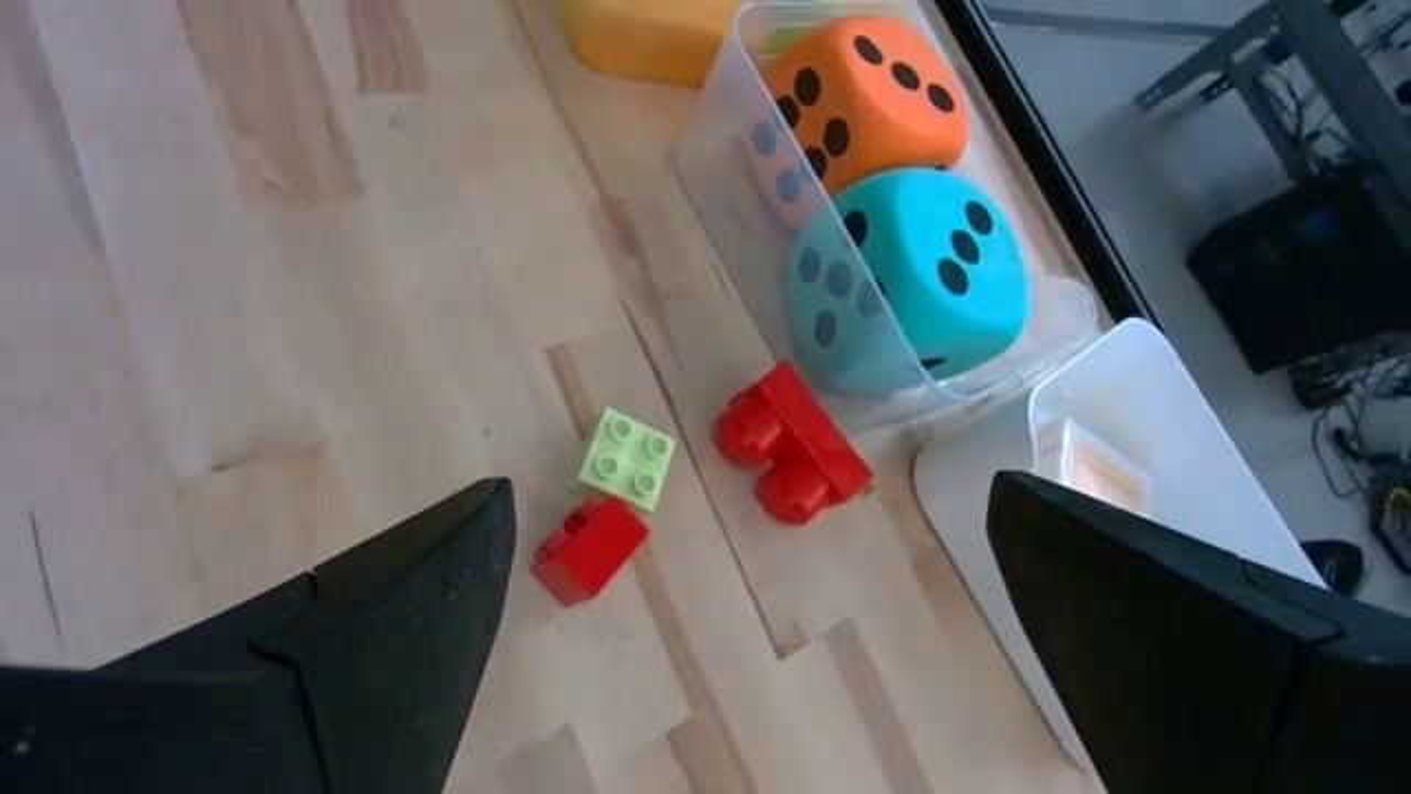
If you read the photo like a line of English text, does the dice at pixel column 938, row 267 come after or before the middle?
After.
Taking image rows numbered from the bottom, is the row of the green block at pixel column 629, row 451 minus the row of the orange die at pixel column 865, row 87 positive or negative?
Negative.
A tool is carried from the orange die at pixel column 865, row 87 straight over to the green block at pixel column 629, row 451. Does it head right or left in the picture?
Left.
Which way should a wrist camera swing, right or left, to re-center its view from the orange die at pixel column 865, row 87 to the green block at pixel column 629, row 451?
Left.
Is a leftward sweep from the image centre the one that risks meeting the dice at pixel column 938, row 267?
No.
